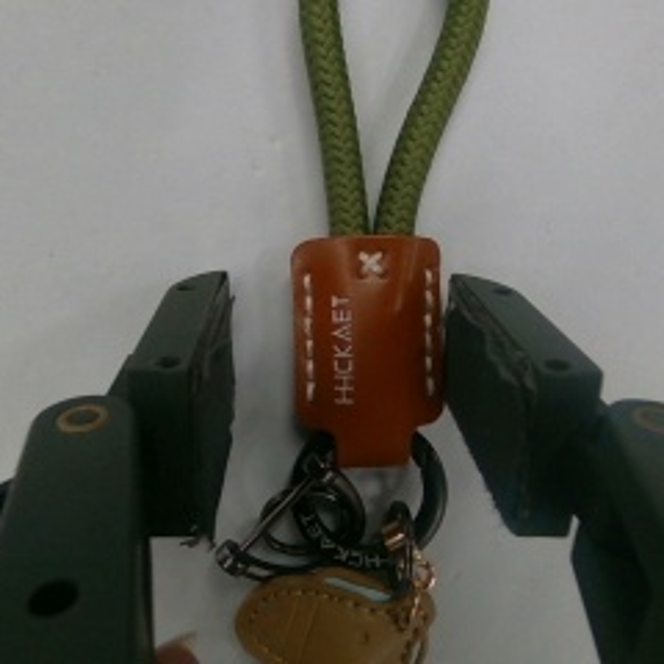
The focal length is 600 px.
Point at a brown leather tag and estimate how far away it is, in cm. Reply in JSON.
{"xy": [369, 341], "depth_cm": 9.4}
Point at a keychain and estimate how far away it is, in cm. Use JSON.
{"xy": [338, 607], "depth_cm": 10.4}
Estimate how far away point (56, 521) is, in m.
0.055
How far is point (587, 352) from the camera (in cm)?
11.7
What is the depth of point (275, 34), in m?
0.109
